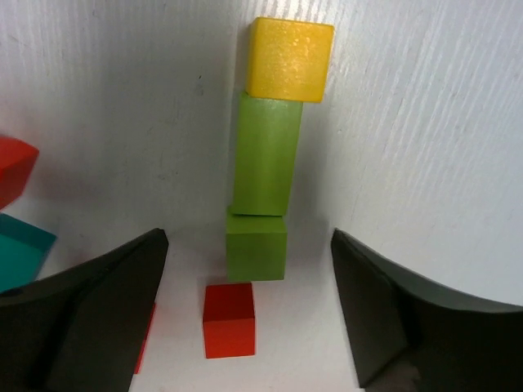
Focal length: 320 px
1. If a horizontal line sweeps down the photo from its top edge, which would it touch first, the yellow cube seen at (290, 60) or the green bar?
the yellow cube
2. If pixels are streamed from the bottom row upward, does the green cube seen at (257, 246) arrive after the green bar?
no
